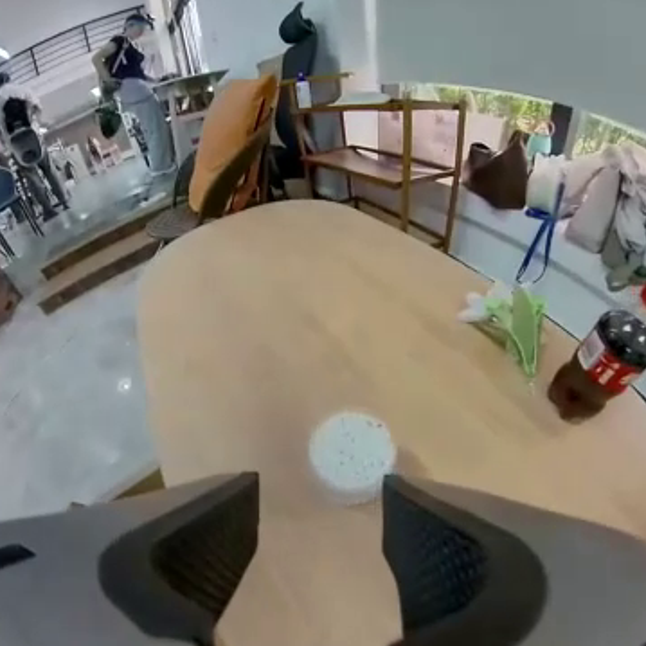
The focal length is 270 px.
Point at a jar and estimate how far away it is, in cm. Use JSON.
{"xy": [351, 454], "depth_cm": 17.2}
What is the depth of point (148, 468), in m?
0.291
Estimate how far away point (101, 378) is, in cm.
91.7
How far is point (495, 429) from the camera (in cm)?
23.6
